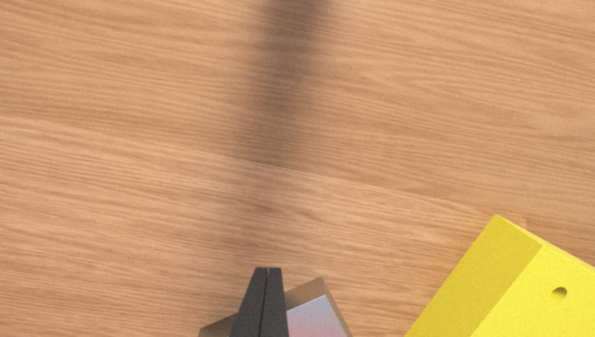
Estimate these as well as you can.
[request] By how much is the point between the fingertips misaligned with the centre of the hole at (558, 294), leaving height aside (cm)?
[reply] 22.8 cm
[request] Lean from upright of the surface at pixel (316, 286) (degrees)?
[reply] 0 degrees
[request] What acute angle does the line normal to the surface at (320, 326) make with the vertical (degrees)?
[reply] 0 degrees
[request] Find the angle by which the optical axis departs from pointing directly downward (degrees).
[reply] 17 degrees
